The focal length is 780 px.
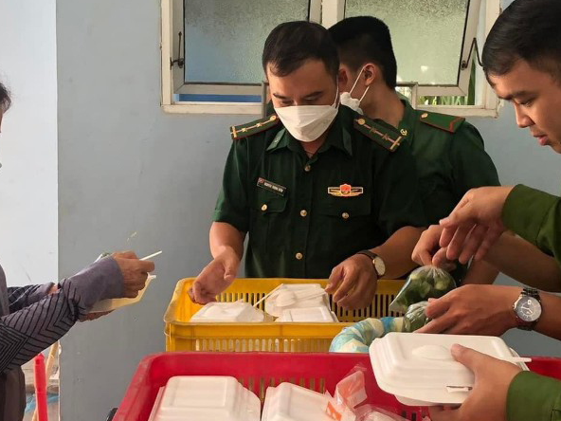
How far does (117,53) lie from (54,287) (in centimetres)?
113

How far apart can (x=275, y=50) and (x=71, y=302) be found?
928 mm

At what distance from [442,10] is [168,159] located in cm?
120

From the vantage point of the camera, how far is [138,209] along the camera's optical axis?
9.42 feet

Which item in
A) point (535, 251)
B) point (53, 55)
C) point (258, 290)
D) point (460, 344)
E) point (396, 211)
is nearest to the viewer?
point (460, 344)

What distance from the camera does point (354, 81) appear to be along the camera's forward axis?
258 cm

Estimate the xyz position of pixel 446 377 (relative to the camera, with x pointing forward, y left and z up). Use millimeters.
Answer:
(975, -206, -206)

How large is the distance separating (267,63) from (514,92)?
36.6 inches

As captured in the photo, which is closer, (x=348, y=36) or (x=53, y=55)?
(x=348, y=36)

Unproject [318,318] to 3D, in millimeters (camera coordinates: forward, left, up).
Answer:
(1608, -79, -218)

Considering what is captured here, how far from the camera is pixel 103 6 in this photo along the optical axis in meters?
2.74

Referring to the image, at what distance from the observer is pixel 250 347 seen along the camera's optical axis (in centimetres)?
151

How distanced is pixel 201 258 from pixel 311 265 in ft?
2.13

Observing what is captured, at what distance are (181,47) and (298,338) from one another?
1.68 metres

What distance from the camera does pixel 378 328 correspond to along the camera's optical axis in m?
1.28

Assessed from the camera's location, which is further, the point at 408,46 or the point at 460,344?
the point at 408,46

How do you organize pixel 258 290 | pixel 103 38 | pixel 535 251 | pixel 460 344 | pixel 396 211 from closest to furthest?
pixel 460 344 < pixel 535 251 < pixel 258 290 < pixel 396 211 < pixel 103 38

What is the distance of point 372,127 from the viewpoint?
2363 millimetres

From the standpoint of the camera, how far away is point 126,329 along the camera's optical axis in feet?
9.56

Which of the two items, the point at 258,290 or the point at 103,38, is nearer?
the point at 258,290

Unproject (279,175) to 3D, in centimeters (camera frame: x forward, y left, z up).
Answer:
(242, 0, 11)

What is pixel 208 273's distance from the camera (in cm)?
178

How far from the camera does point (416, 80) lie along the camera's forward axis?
3062mm
